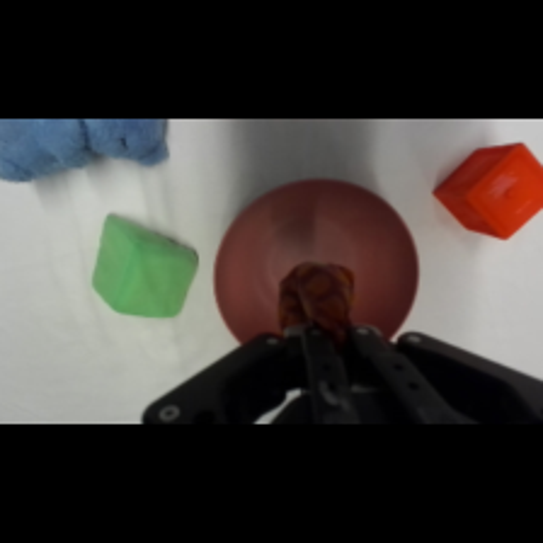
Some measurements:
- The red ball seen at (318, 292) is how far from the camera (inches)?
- 5.2 in
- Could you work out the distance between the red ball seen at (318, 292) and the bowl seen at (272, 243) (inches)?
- 6.7 in
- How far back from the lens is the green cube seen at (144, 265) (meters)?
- 0.270 m
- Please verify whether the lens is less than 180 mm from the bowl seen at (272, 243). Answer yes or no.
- No
